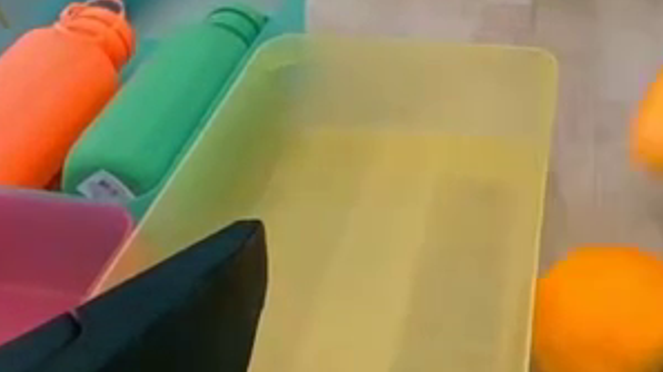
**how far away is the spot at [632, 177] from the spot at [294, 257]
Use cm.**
20.6 centimetres

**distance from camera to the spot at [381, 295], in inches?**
15.1 inches

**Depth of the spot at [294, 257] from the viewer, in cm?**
41.4 centimetres

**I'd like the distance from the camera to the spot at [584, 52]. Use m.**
0.518 metres

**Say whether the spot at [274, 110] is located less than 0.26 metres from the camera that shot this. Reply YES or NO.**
NO

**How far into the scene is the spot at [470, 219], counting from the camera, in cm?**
41.4 centimetres

